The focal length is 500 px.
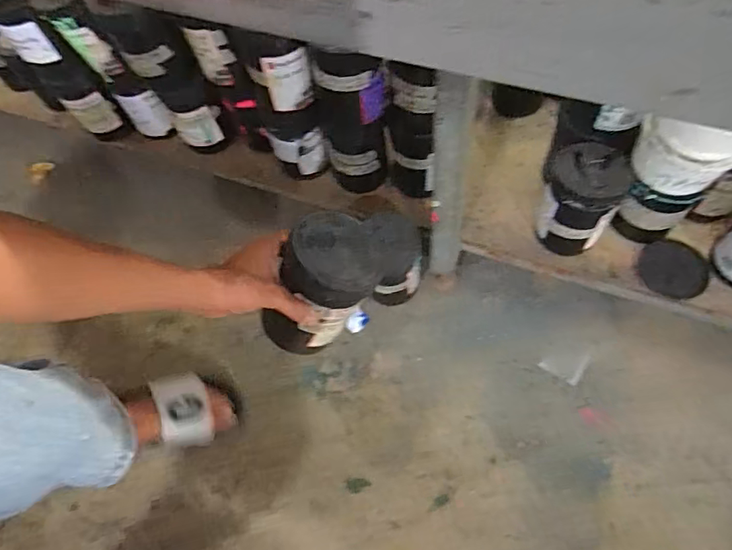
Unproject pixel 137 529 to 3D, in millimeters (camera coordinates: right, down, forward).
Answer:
(-368, 411, 812)

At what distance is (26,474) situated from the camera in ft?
1.261

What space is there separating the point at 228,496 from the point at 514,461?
0.469 metres

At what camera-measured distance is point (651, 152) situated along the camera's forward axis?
0.642 meters

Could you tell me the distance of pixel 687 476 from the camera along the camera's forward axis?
0.774 m

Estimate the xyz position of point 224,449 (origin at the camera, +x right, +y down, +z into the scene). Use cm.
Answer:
(-24.2, 29.7, 85.8)

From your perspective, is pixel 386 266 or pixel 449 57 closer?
pixel 449 57

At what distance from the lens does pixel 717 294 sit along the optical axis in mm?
768

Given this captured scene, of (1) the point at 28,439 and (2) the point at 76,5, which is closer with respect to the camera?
(1) the point at 28,439

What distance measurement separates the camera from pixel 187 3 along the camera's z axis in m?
0.239

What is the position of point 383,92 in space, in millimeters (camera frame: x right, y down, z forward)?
(24, -256, 704)

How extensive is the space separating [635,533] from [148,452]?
2.556ft

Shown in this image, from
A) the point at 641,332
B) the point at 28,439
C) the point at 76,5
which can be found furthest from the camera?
the point at 641,332

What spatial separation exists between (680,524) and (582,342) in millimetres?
298

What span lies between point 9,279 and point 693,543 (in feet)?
3.016

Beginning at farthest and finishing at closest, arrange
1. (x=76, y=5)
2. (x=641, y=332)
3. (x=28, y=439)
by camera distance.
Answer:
(x=641, y=332), (x=76, y=5), (x=28, y=439)

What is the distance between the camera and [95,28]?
2.535ft

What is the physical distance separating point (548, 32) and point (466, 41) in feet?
0.103

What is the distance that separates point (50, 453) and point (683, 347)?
0.910 metres

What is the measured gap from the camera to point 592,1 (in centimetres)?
16.6

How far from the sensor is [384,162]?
2.776 feet

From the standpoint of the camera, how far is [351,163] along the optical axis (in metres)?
0.846

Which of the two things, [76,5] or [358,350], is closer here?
[76,5]
